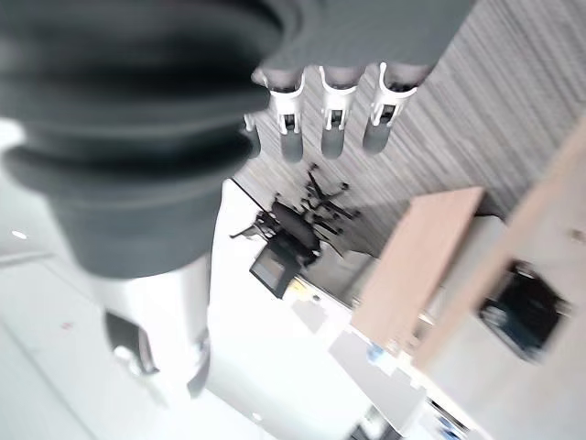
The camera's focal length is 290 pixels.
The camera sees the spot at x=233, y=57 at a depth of 6.2 centimeters.
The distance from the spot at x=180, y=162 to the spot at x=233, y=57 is 3.5 centimeters.
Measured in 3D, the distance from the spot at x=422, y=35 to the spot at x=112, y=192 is 9.6 centimeters.
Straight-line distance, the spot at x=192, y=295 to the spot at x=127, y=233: 5.1 centimeters.
